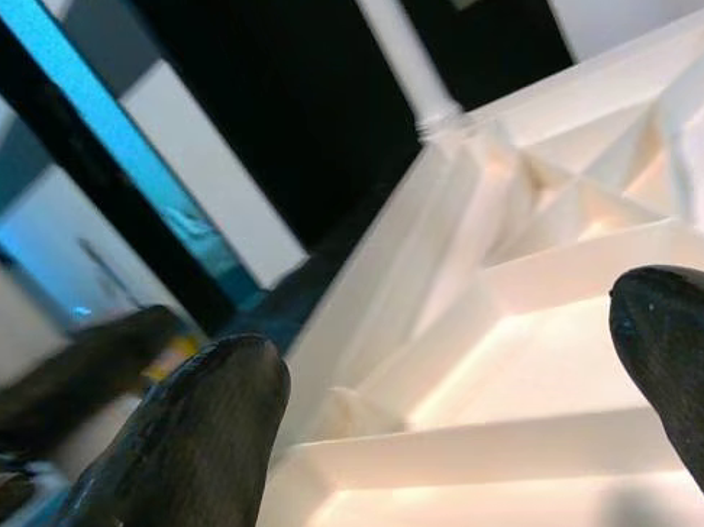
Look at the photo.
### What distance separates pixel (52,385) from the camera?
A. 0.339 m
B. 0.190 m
B.

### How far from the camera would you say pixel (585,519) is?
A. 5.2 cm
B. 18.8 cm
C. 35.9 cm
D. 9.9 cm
B.

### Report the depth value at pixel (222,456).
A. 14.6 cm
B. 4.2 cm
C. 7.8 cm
C.

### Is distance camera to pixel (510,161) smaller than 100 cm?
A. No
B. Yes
B.

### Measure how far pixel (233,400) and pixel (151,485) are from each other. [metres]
0.021 m

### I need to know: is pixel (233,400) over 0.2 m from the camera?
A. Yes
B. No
B.

